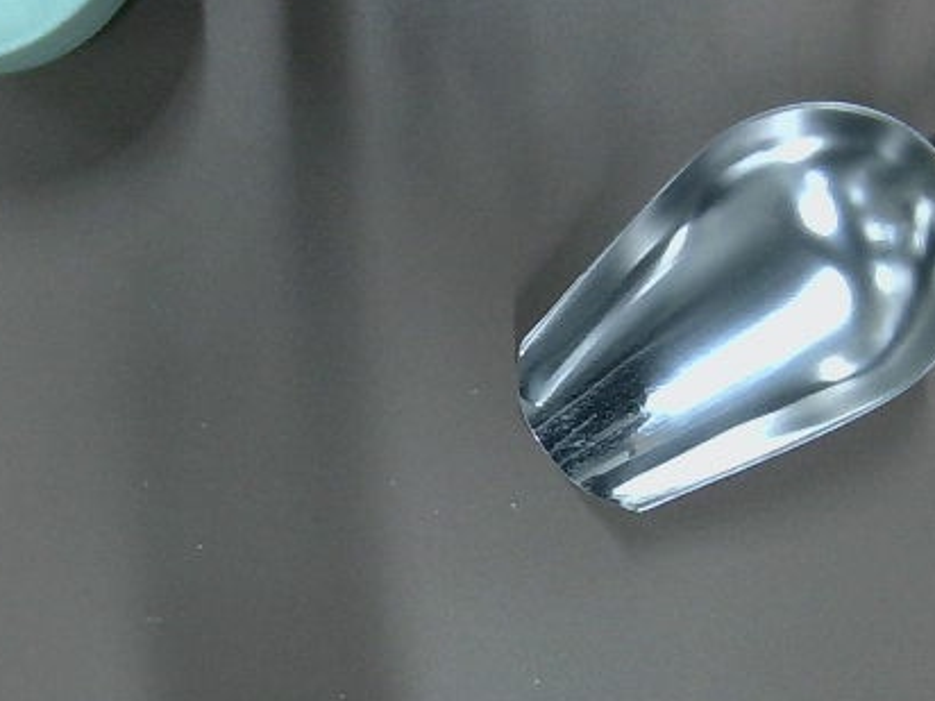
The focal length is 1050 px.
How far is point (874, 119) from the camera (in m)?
0.309
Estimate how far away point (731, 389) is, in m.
0.350
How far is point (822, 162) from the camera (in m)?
0.328
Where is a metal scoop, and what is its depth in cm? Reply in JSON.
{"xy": [743, 311], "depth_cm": 34.7}
